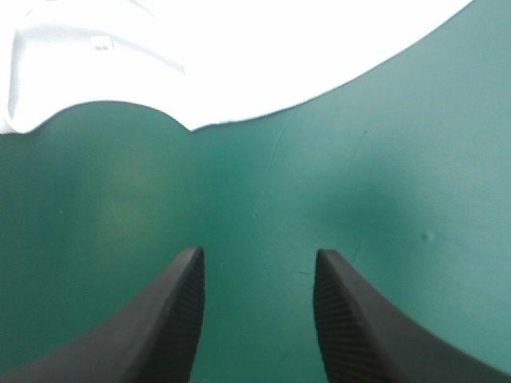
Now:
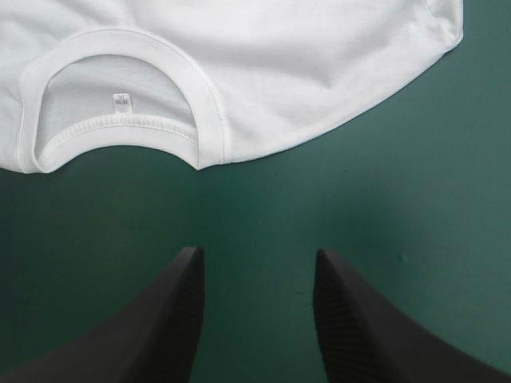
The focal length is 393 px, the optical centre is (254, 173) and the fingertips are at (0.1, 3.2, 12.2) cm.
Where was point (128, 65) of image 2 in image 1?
[107, 2]
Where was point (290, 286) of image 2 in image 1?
[294, 266]
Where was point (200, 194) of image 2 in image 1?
[193, 159]
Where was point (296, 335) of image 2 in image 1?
[300, 320]
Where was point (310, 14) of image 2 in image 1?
out of view
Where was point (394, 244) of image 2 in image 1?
[419, 221]
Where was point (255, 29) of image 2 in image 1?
out of view
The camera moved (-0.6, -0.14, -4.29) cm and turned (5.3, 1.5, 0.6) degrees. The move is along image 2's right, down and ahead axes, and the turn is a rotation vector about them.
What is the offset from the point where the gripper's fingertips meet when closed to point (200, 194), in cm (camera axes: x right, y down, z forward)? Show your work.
Match in image 1: (193, 159)
Lens distortion: small
Corrected for the turn = (193, 159) rotated by (-5.3, -1.5, -0.6) degrees = (182, 196)
Disparity in x = 182 - 200 = -18 px
Pixels from centre = 182 - 254 = -72 px
Depth = (focal length × move right - pixels from centre × move ahead) / disparity = (393 × (-0.6) - (-72) × (-4.29)) / (-18) = (-235.8 - 308.88) / (-18) = -544.68 / (-18) = 30.3 cm
Right of the camera = (x - centre x) × depth / focal length = (200 - 254) × 30.3 / 393 = -4.2 cm
Down from the camera = (y - centre y) × depth / focal length = (194 - 173) × 30.3 / 393 = 1.6 cm
Offset = (right, down, depth) - fingertips = (-4.2, 1.6, 30.3) - (0.1, 3.2, 12.2) = (-4.3, -1.6, 18.1) cm
Would the fingertips close on that exact spot? no
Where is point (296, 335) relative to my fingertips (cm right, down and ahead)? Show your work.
Match in image 1: (300, 320)
Lens distortion: small
Corrected for the turn = (300, 320) rotated by (-5.3, -1.5, -0.6) degrees = (293, 362)
Disparity in y = 362 - 335 = 27 px
Pixels from centre = 362 - 173 = 189 px
Depth = (focal length × move down - pixels from centre × move ahead) / disparity = (393 × (-0.14) - 189 × (-4.29)) / 27 = (-55.02 - (-810.81)) / 27 = 755.79 / 27 = 28.0 cm
Right of the camera = (x - centre x) × depth / focal length = (296 - 254) × 28.0 / 393 = 3.0 cm
Down from the camera = (y - centre y) × depth / focal length = (335 - 173) × 28.0 / 393 = 11.5 cm
Offset = (right, down, depth) - fingertips = (3.0, 11.5, 28.0) - (0.1, 3.2, 12.2) = (2.9, 8.3, 15.8) cm
Would the fingertips close on that exact spot? no
